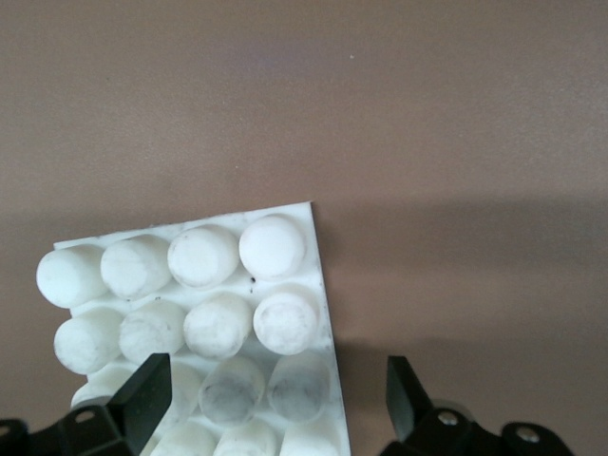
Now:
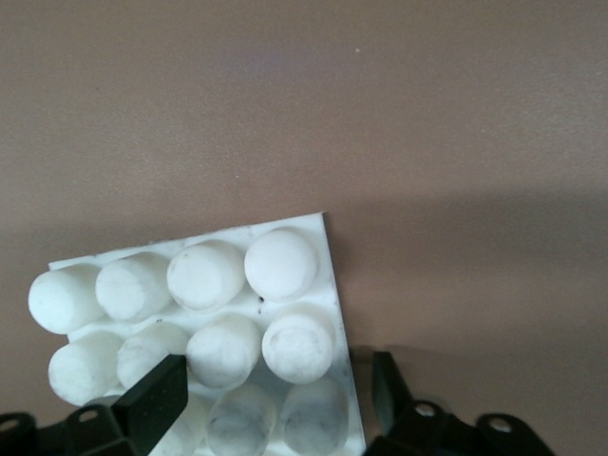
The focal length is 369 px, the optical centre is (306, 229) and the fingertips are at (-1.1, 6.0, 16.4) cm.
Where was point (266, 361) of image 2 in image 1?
[256, 334]
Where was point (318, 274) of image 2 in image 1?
[305, 256]
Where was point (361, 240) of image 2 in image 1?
[348, 230]
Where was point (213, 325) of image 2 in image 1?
[209, 301]
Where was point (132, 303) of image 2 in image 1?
[135, 280]
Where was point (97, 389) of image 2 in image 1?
[100, 358]
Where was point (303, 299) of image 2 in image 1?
[291, 279]
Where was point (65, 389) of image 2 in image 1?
[70, 358]
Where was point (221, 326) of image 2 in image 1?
[217, 302]
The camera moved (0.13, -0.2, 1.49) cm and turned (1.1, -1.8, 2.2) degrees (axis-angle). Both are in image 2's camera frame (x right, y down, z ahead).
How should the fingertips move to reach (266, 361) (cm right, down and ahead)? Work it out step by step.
Same point in image 1: (256, 334)
Lens distortion: small
With the camera's turn undone = (256, 334) rotated by (-1.1, 1.8, -2.2) degrees = (272, 343)
Parallax in y = 343 − 361 = -18 px
Pixels from centre = 343 − 229 = 114 px
Depth = (focal length × move down − pixels from centre × move ahead) ÷ parallax = (369 × (-0.2) − 114 × 1.49) ÷ (-18) = (-73.8 − 169.86) ÷ (-18) = -243.66 ÷ (-18) = 13.5 cm
Right of the camera = (x − centre x) × depth ÷ focal length = (266 − 306) × 13.5 ÷ 369 = -1.5 cm
Down from the camera = (y − centre y) × depth ÷ focal length = (361 − 229) × 13.5 ÷ 369 = 4.8 cm
From the fingertips = (right, down, depth) − fingertips = (-1.5, 4.8, 13.5) − (-1.1, 6.0, 16.4) = (-0.4, -1.2, -2.9) cm
Would the fingertips close on that exact spot? maybe
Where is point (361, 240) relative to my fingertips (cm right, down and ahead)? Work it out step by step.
Same point in image 1: (348, 230)
Lens distortion: small
With the camera's turn undone = (348, 230) rotated by (-1.1, 1.8, -2.2) degrees = (360, 235)
Parallax in y = 235 − 240 = -5 px, too small to triangulate
Depth ≈ 14.9 cm
Right of the camera = (x − centre x) × depth ÷ focal length = (361 − 306) × 14.9 ÷ 369 = 2.2 cm
Down from the camera = (y − centre y) × depth ÷ focal length = (240 − 229) × 14.9 ÷ 369 = 0.4 cm
From the fingertips = (right, down, depth) − fingertips = (2.2, 0.4, 14.9) − (-1.1, 6.0, 16.4) = (3.3, -5.6, -1.5) cm
Would the fingertips close on that exact spot? no
